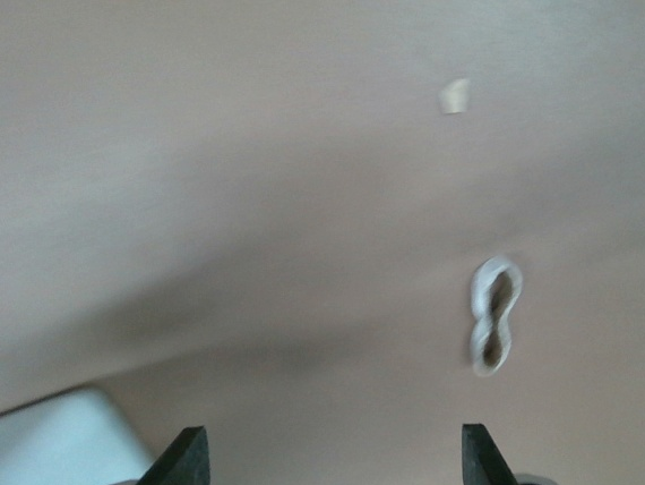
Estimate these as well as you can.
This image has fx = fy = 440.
How far away from the viewer does the tiny tan crumb sit? Roughly is fine.
=> about 9 inches
